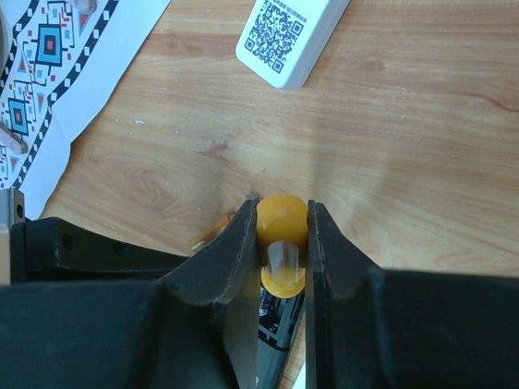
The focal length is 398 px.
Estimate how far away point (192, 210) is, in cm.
26.8
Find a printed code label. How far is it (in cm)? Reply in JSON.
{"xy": [273, 34], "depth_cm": 18.5}
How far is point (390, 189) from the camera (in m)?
0.189
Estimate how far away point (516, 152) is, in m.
0.157
